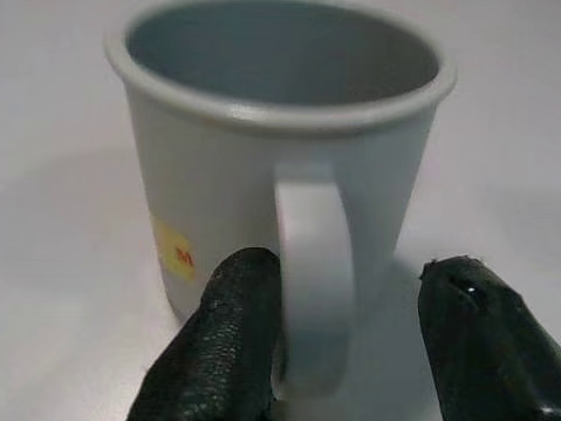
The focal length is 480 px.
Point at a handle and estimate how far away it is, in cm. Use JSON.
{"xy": [314, 232], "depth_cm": 8.8}
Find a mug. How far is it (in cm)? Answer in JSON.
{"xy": [257, 160], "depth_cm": 9.7}
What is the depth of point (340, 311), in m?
0.084
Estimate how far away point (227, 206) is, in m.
0.108
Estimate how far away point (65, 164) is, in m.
0.216
